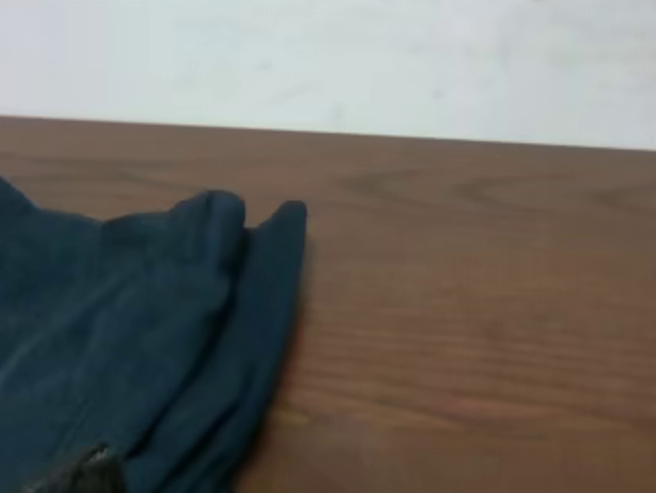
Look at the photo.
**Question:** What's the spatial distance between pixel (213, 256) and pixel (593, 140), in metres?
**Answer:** 0.38 m

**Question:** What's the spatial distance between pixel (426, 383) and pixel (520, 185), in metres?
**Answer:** 0.24 m

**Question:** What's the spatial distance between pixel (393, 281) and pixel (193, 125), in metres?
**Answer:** 0.29 m

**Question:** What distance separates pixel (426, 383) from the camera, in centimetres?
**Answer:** 34 cm

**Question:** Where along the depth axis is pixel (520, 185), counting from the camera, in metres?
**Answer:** 0.52 m

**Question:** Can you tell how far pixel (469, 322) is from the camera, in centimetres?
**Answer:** 38 cm

